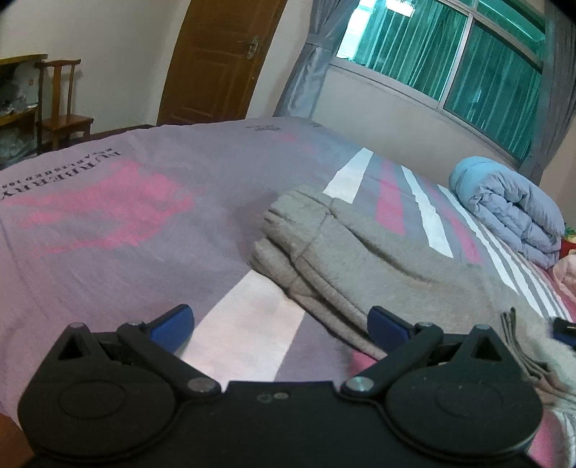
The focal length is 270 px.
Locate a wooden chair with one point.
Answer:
(63,104)

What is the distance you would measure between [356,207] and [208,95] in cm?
166.2

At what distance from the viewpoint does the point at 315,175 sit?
476mm

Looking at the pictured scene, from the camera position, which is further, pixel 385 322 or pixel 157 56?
pixel 157 56

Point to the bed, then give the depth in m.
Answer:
[108, 223], 0.189 m

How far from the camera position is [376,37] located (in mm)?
1278

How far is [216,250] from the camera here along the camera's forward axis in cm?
21.3

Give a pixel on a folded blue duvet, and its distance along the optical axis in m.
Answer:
(511, 205), 0.712 m

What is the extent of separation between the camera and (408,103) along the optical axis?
4.470 feet

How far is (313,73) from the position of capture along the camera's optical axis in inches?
52.22

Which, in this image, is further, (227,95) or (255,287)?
(227,95)

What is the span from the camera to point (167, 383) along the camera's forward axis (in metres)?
0.06

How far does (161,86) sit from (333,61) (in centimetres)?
129.0

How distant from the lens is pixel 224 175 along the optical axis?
0.34 m

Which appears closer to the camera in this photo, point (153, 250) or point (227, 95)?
point (153, 250)

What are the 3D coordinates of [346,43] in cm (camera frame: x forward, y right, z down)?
(134.9, 40.2, -127.9)

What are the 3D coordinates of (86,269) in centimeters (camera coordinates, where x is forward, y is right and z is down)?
(14.3, -13.2, 1.8)

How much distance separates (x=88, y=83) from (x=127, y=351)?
1.92 metres

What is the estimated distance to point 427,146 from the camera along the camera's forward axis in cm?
142.5

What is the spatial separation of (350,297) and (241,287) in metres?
0.08
